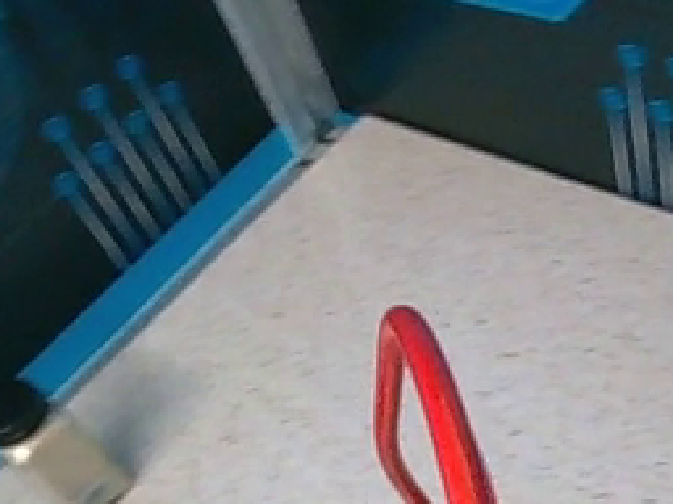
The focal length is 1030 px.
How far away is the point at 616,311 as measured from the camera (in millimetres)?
661

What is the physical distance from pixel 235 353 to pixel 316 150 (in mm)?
243

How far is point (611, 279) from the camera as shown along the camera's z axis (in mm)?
680

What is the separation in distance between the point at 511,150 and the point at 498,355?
19.5 cm

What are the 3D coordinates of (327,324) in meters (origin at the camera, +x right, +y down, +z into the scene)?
(-0.005, 0.052, 0.741)

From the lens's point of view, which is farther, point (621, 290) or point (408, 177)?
point (408, 177)

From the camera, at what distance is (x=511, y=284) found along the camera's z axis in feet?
2.317

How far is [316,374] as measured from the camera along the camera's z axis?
0.710 m

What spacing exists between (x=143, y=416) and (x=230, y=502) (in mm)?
110

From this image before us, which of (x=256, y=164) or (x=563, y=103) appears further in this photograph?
(x=256, y=164)

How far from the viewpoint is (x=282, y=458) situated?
670 millimetres

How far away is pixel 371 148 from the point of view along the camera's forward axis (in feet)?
2.825

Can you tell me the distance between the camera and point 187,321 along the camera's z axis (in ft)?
2.584

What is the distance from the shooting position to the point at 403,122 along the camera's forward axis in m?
0.873

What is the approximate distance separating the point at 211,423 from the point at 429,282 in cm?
17.9

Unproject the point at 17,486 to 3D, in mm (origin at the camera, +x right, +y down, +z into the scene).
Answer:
(-215, 161, 730)

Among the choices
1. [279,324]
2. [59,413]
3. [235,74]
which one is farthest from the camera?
[235,74]
